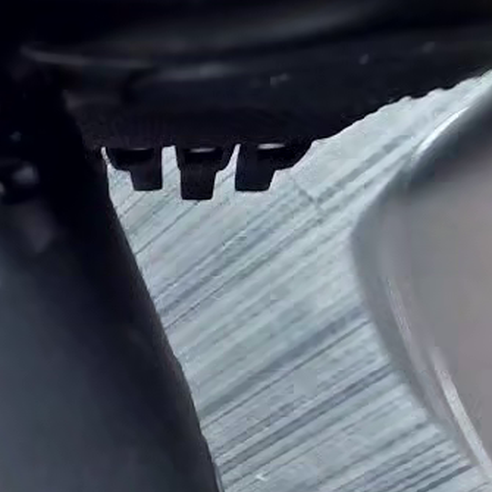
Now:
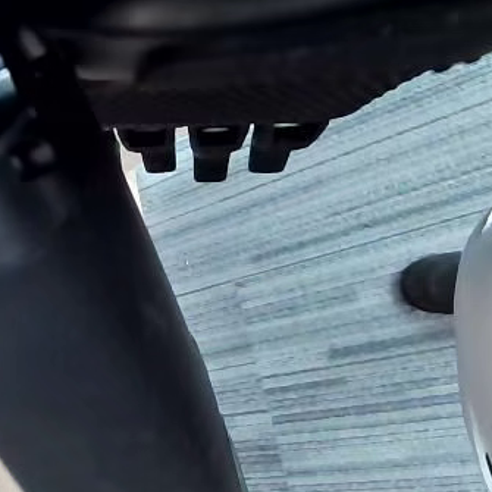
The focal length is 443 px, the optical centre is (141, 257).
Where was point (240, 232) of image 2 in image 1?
hidden
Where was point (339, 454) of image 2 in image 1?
out of view
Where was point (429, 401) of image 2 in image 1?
[245, 460]
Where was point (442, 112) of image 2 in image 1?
[172, 220]
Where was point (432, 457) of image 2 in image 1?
out of view
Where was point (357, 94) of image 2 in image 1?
on the gripper
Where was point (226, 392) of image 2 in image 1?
out of view
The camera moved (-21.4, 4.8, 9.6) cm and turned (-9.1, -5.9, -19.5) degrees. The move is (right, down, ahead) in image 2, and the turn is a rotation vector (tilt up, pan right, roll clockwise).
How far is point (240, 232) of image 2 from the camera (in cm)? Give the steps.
In image 1: hidden, so can't triangulate
Depth ≈ 63.3 cm
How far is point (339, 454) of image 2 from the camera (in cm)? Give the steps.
In image 1: out of view, so can't triangulate
Depth ≈ 54.7 cm
